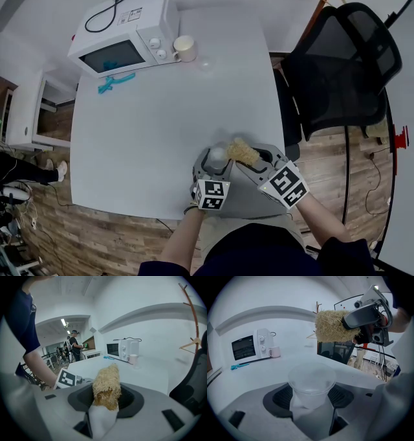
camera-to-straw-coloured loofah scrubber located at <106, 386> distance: 3 inches
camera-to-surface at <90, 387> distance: 3 inches
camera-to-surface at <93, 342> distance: 103 inches
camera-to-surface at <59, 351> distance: 131 inches
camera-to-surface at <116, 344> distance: 23 inches
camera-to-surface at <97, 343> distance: 69 inches
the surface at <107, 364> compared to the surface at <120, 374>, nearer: the surface at <120, 374>
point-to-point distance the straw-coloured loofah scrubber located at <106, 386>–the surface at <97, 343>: 71 inches
